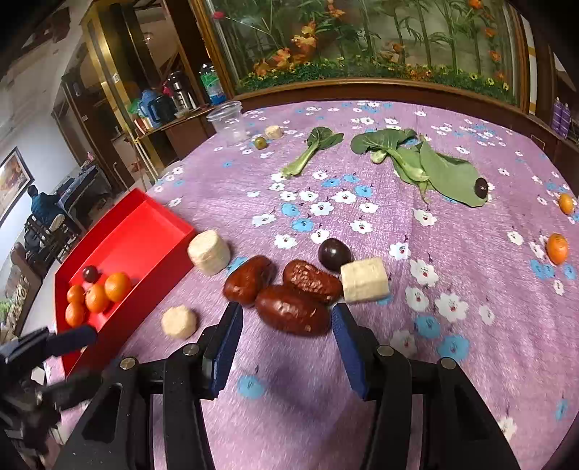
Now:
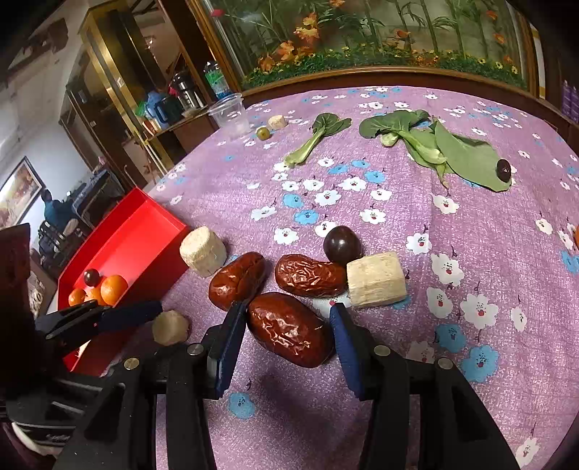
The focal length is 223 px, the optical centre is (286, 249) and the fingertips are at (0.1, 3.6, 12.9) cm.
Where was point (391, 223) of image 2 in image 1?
[376, 233]
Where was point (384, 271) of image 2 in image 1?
[371, 274]
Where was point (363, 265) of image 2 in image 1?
[354, 269]
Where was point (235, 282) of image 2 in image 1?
[249, 281]
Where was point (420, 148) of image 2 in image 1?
[406, 166]
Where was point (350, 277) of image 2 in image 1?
[344, 277]
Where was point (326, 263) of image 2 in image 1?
[322, 269]
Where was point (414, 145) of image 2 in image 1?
[400, 163]
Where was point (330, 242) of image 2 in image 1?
[324, 251]
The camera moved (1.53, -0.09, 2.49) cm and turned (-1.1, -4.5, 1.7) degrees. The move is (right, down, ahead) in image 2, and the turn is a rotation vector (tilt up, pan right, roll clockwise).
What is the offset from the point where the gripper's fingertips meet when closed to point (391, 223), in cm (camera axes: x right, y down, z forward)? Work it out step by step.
Same point in image 1: (376, 233)
Lens distortion: small
With the camera's turn undone = (376, 233) rotated by (1.1, 4.5, -1.7) degrees = (397, 225)
Shift in x = 397 - 391 = 6 px, too small to triangulate
Estimated depth ≈ 15.6 cm
Right of the camera ≈ 8.0 cm
Down from the camera ≈ -2.0 cm
Offset = (right, down, depth) - fingertips = (8.0, -2.0, 15.6) - (0.1, 3.6, 12.9) = (7.9, -5.6, 2.7) cm
Between the fingers? no
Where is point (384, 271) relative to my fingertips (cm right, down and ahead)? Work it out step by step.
Same point in image 1: (371, 274)
Lens distortion: small
With the camera's turn undone = (371, 274) rotated by (1.1, 4.5, -1.7) degrees = (392, 268)
Shift in x = 392 - 384 = 8 px, too small to triangulate
Estimated depth ≈ 10.8 cm
Right of the camera ≈ 5.1 cm
Down from the camera ≈ 1.2 cm
Offset = (right, down, depth) - fingertips = (5.1, 1.2, 10.8) - (0.1, 3.6, 12.9) = (5.0, -2.4, -2.1) cm
Between the fingers? no
